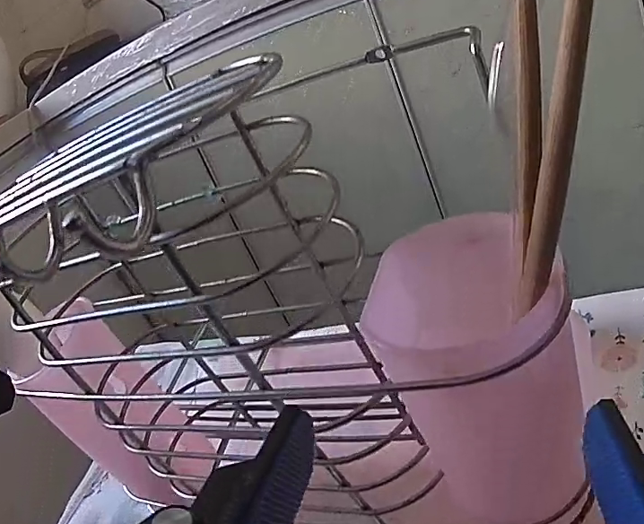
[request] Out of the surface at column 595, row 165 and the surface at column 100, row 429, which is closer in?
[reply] surface at column 100, row 429
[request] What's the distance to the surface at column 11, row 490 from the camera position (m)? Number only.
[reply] 0.868
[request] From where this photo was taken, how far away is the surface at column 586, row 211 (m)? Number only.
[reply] 0.846
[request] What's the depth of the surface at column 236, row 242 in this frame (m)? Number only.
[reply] 1.105
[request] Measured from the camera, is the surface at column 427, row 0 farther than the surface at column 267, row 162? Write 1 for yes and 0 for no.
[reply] 0
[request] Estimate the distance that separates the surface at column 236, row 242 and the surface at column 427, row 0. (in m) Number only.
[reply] 0.594
